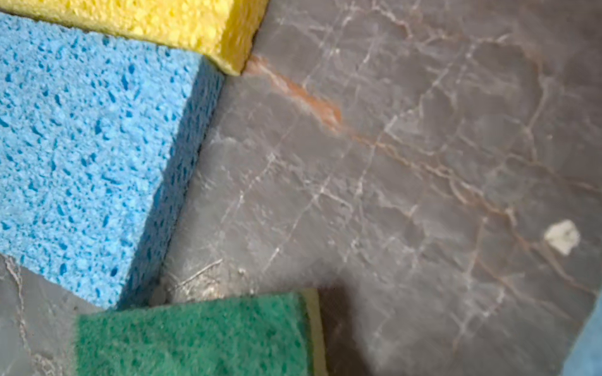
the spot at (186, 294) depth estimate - 131mm
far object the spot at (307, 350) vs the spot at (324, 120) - the spot at (324, 120)
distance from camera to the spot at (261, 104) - 136mm
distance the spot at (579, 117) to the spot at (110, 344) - 135mm
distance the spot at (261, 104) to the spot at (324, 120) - 22mm
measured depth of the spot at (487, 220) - 110mm
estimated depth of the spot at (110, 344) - 116mm
